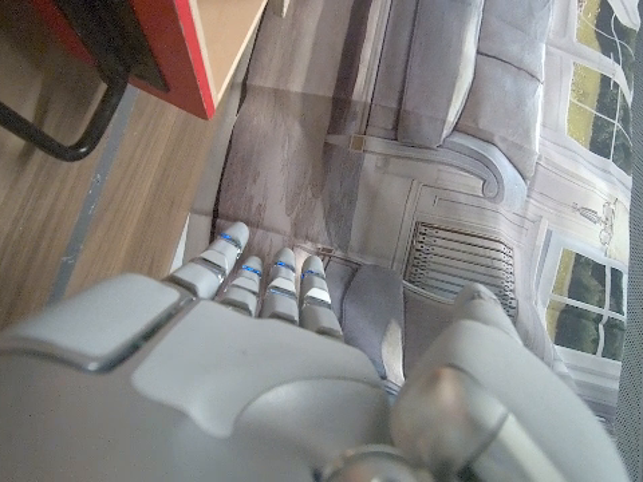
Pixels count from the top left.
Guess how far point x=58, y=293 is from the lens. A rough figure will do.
23 cm
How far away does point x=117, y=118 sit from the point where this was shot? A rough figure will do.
25 cm
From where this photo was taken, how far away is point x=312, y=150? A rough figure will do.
54 cm
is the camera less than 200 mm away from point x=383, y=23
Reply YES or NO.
NO
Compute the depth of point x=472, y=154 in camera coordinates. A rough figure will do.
50 cm
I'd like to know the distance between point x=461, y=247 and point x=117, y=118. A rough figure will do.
47 cm
